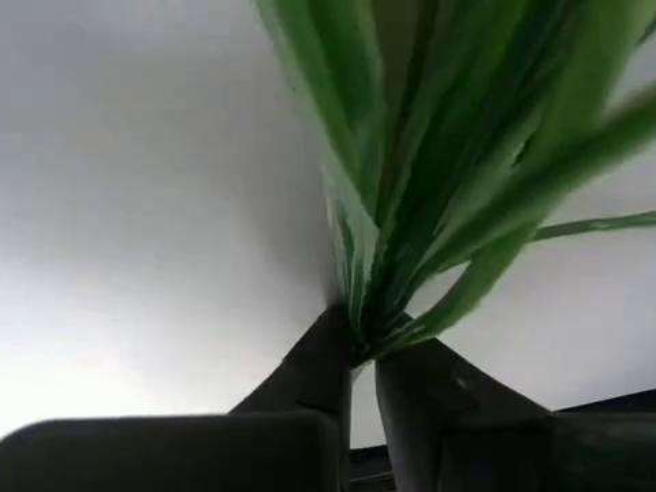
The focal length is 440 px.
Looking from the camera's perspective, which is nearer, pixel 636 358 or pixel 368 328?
pixel 368 328

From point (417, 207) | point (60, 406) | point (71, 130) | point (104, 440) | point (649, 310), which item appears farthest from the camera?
point (60, 406)

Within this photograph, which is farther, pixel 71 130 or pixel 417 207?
pixel 417 207

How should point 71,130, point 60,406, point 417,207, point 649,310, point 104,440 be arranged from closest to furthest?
1. point 104,440
2. point 71,130
3. point 417,207
4. point 649,310
5. point 60,406

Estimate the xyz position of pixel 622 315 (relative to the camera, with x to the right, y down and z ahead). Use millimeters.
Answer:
(75, 18, 112)

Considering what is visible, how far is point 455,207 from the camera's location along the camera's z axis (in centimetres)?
8.6

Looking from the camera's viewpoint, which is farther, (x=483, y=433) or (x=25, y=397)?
(x=25, y=397)

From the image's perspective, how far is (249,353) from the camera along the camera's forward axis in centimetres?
11.5

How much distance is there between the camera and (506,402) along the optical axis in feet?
0.20

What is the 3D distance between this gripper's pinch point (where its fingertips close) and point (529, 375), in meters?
0.06

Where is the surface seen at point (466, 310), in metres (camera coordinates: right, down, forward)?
(0.034, 0.016, 0.108)

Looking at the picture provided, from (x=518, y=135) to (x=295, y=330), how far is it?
0.06 metres

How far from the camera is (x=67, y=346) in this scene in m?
0.11

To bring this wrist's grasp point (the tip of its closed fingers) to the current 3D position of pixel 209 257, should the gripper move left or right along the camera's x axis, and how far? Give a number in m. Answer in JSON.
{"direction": "left", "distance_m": 0.032}

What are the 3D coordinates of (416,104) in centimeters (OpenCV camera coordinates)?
(1.5, -2.4, 7.6)

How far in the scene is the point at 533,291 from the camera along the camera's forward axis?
105mm

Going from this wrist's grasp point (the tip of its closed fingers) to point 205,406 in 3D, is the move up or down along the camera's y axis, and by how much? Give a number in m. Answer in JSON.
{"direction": "down", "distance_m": 0.031}

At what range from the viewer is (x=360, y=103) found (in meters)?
0.07

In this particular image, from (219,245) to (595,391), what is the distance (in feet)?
0.42

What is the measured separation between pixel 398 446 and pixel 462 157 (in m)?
0.05

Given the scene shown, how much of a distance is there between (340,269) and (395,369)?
2.5cm

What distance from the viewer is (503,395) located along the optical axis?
6.3cm

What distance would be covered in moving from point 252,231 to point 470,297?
0.05 m

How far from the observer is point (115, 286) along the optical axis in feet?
0.30

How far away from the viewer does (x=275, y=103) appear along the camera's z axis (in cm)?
6.3

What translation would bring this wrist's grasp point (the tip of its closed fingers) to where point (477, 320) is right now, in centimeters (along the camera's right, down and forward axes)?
(2.9, -0.1, 0.2)
